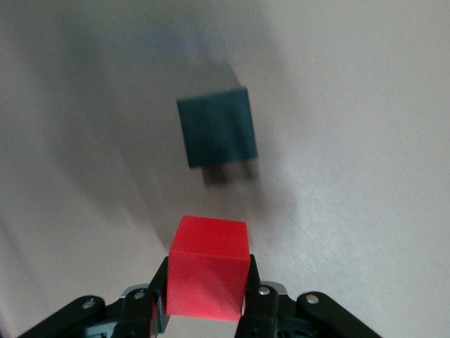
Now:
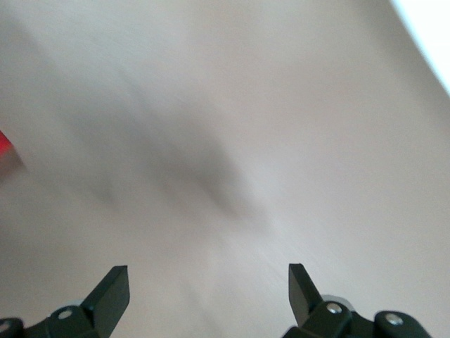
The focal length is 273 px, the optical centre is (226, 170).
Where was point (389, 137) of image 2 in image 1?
out of view
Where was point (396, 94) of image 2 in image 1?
out of view
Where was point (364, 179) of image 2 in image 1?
out of view
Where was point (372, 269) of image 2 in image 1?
out of view
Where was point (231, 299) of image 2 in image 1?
out of view
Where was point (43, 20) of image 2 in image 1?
[403, 37]
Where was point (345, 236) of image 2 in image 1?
out of view
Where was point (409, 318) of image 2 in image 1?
on the gripper
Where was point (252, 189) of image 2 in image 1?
out of view
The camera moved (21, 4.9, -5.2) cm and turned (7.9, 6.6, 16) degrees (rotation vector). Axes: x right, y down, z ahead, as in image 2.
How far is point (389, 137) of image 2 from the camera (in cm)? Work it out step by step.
Match in image 1: out of view, so can't triangulate
Estimated depth ≈ 24.1 cm
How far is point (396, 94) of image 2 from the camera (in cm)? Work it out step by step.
Match in image 1: out of view, so can't triangulate
Estimated depth ≈ 24.1 cm
